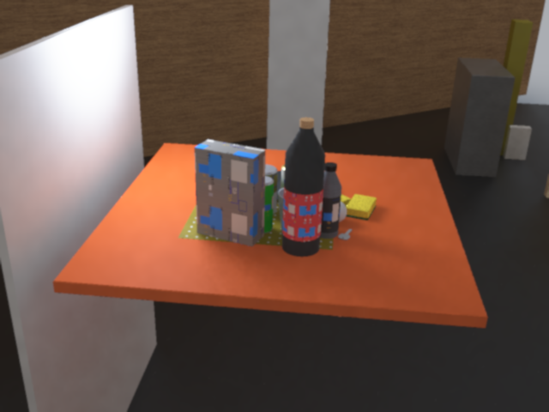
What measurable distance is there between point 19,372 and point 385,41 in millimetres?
3834

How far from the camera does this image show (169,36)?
4.084 metres

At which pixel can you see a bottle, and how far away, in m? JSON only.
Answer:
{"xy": [330, 202], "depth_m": 1.440}

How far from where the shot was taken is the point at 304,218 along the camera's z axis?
53.48 inches

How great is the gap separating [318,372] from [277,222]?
98.3cm

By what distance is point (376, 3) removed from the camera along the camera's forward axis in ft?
15.804

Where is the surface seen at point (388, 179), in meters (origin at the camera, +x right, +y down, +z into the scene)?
(0.338, -0.078, 1.827)

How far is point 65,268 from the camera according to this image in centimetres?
133.1

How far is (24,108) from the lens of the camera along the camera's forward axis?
4.190 feet

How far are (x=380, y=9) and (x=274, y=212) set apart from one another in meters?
3.724

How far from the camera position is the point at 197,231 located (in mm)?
1487

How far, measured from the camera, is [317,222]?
138.1 centimetres

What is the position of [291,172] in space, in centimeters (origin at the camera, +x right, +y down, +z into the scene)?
(3.6, -7.1, 132.5)

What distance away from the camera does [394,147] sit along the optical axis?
4640 millimetres

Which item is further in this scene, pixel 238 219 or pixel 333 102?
pixel 333 102

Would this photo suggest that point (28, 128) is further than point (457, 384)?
No

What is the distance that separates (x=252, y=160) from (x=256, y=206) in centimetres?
12.2

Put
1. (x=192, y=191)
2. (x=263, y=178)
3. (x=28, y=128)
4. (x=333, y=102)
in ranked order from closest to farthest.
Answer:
1. (x=28, y=128)
2. (x=263, y=178)
3. (x=192, y=191)
4. (x=333, y=102)
